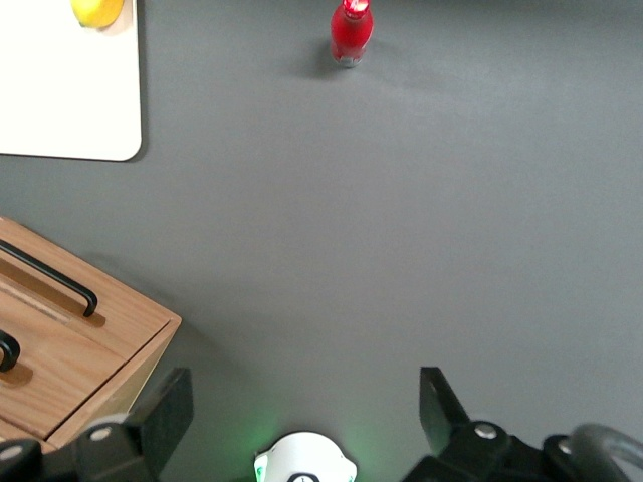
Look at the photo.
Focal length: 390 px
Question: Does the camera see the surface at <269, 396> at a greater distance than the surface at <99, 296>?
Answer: Yes

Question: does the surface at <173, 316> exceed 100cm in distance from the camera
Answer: No

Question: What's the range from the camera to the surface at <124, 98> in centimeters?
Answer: The depth of the surface at <124, 98> is 58cm.

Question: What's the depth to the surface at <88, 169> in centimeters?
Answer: Relative to the camera, the surface at <88, 169> sits at a depth of 60cm.

